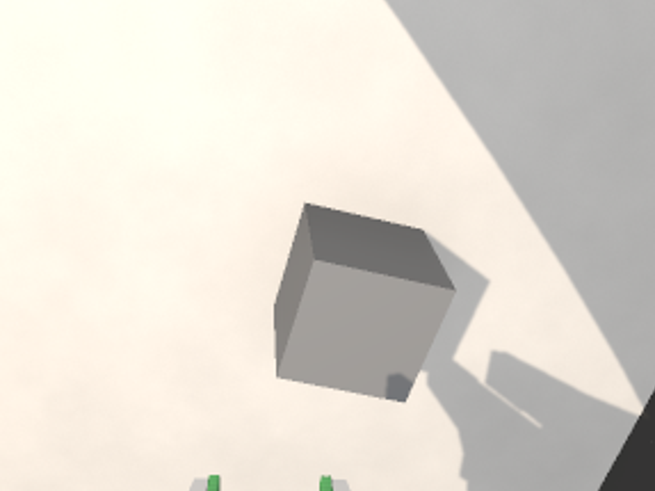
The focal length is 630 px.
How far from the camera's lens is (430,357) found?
294 mm

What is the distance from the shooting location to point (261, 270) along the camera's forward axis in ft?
0.872

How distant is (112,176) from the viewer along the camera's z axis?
0.242 meters

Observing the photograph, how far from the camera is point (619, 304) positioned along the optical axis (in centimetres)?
29.1

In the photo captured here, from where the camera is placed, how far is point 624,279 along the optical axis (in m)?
0.285

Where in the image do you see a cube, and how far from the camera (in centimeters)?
(359,304), 21.9 centimeters

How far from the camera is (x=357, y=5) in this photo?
225 millimetres
